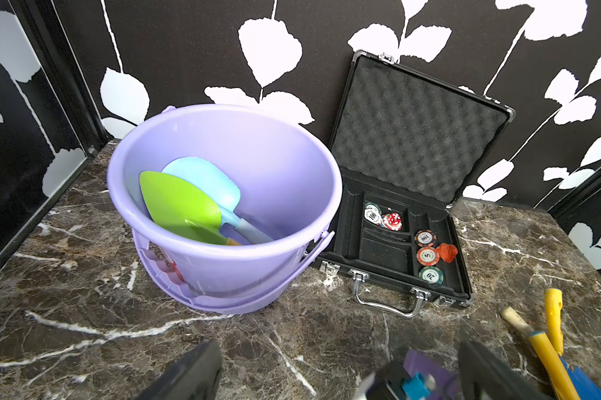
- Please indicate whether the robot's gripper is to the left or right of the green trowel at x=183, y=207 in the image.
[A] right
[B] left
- [A] right
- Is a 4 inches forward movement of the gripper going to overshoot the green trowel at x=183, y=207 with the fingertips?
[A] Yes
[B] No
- [B] No
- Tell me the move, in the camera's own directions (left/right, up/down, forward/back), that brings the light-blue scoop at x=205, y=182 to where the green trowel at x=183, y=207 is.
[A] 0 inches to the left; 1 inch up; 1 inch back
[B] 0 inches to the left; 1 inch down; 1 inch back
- [B] 0 inches to the left; 1 inch down; 1 inch back
